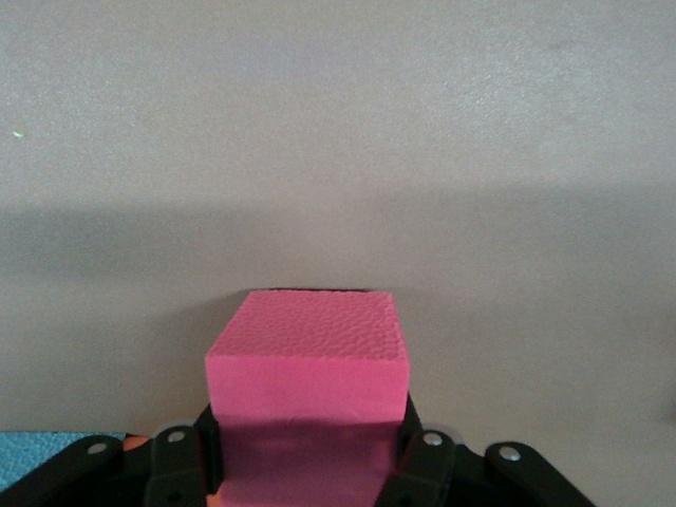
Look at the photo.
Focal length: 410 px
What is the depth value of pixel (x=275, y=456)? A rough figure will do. 5 inches
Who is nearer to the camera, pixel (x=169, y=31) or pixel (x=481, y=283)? pixel (x=169, y=31)
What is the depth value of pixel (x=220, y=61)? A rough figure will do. 6 inches
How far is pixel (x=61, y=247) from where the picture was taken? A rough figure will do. 7 inches
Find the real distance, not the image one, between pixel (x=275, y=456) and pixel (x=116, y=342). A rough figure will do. 4 inches
